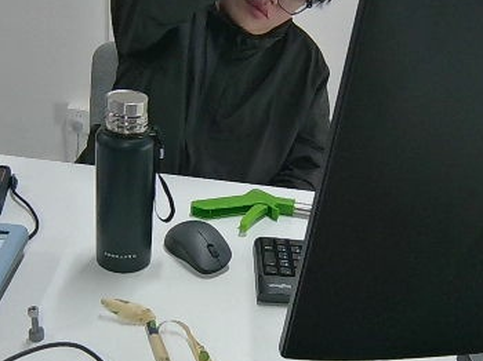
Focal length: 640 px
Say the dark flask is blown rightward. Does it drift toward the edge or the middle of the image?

the middle

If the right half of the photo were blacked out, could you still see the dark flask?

yes

